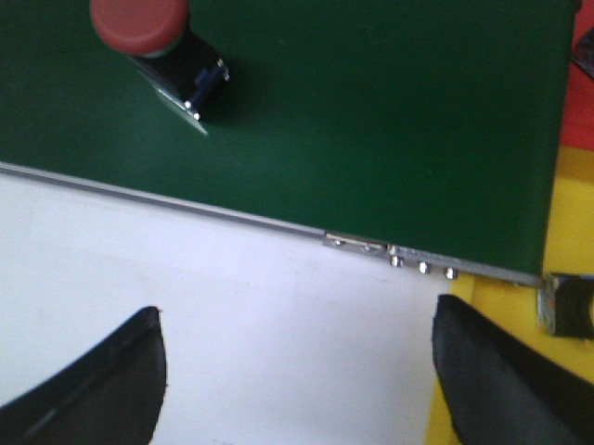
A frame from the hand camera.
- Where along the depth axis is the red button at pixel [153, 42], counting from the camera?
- 177 millimeters
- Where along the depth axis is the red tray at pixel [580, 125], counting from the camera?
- 308 millimeters
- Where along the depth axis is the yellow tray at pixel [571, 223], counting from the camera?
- 299 millimeters
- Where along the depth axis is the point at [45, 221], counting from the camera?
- 316 millimeters
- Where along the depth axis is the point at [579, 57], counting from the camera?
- 305 millimeters
